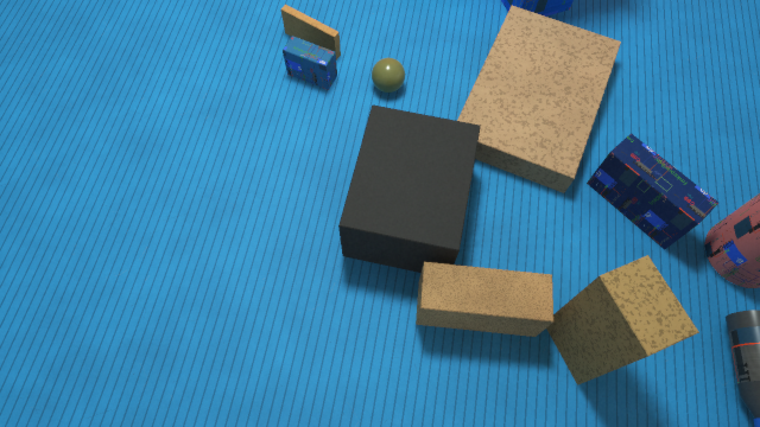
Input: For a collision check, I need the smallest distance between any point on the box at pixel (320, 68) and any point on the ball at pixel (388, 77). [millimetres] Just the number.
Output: 42
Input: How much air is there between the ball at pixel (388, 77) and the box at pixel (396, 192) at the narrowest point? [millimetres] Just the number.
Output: 66
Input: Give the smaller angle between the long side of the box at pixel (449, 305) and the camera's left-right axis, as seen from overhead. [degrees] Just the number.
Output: 6
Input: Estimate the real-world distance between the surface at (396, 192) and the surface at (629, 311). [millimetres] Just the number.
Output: 216
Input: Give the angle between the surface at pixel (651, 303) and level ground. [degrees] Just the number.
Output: 0
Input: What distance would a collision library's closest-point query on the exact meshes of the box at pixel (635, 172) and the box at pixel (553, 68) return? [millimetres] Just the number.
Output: 19
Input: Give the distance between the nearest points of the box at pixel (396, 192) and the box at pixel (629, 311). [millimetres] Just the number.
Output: 100
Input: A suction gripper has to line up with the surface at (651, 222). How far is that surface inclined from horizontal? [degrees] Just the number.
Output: 90
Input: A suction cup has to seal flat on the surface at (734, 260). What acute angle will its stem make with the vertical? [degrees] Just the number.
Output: 90
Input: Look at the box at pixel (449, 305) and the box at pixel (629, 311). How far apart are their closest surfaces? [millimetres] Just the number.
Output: 8
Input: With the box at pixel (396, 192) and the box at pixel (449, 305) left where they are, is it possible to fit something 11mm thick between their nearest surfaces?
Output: nope
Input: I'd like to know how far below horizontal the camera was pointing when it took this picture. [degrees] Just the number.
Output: 65
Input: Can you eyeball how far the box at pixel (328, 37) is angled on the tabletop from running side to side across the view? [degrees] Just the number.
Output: 33
